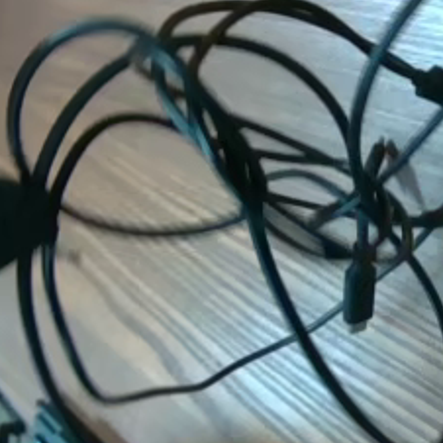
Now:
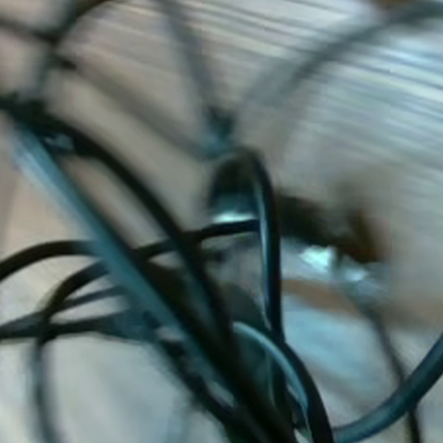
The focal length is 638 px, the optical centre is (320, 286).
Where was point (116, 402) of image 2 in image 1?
[274, 312]
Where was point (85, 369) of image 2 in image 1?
[243, 289]
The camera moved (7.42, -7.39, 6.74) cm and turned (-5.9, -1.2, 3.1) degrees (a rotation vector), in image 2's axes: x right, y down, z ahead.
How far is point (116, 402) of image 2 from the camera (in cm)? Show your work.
Same point in image 1: (274, 312)
Lens distortion: small
With the camera's turn undone = (274, 312) rotated by (5.9, 1.2, -3.1) degrees = (287, 248)
Parallax in x = 287 - 116 = 171 px
Pixels from centre = 287 - 320 = -33 px
Depth = (focal length * move right - pixels from centre * move ahead) / parallax = (638 * 7.42 - (-33) * 6.74) / 171 = (4733.96 - (-222.42)) / 171 = 4956.38 / 171 = 29.0 cm
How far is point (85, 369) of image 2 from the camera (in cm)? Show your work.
Same point in image 1: (243, 289)
Lens distortion: small
With the camera's turn undone = (243, 289) rotated by (5.9, 1.2, -3.1) degrees = (255, 227)
Parallax in x = 255 - 85 = 170 px
Pixels from centre = 255 - 320 = -65 px
Depth = (focal length * move right - pixels from centre * move ahead) / parallax = (638 * 7.42 - (-65) * 6.74) / 170 = (4733.96 - (-438.1)) / 170 = 5172.06 / 170 = 30.4 cm
